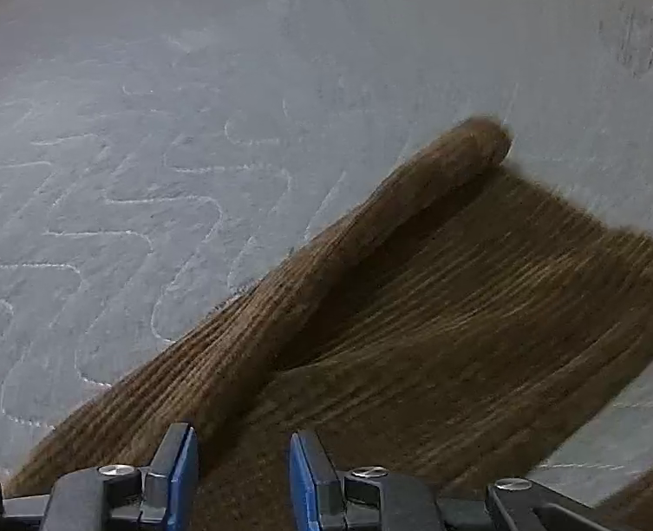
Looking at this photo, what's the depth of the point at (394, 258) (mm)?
Close to 376 millimetres.

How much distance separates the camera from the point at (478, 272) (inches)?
That's 14.3 inches.

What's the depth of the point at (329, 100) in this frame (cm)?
It's 54.8 centimetres away.

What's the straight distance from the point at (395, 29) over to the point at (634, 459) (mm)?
About 479 millimetres apart.

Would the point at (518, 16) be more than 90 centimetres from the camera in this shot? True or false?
false

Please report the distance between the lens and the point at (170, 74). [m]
Depth: 0.637 metres.

